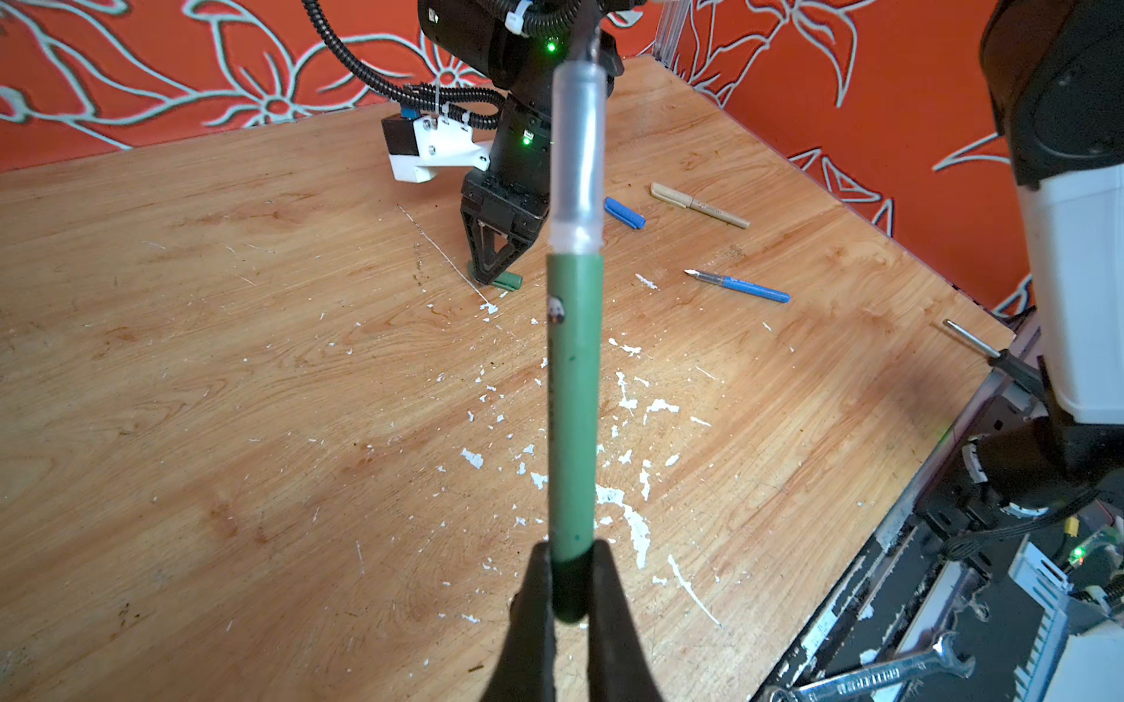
would the green pen at pixel (575,264) travel farther from the camera or closer to it on its way to the beige pen at pixel (677,198)?
[1] farther
[2] closer
=> 1
Destination is the green pen at pixel (575,264). Moving the blue cap at pixel (614,208) there: closer to the camera or farther from the camera?
[1] closer
[2] farther
=> 1
Is the blue pen at pixel (723,281) supposed to come closer to the camera or go farther from the camera to get to the green pen at pixel (575,264)?
[1] farther
[2] closer
=> 2
Estimate the width of the green pen at pixel (575,264): is it below 2.2 centimetres?
[1] Yes
[2] No
=> 1
